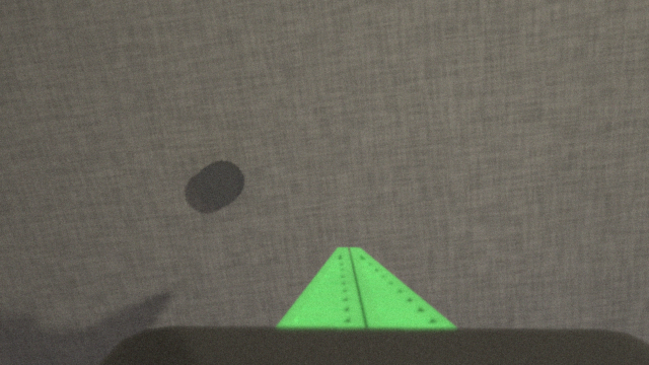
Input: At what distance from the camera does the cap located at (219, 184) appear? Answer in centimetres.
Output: 32.2
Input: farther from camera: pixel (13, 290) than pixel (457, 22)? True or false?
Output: True.
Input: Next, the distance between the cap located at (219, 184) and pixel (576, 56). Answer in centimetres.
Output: 35.0
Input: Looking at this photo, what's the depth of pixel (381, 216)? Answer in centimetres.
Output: 35.1
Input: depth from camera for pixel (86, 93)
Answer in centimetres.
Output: 32.7
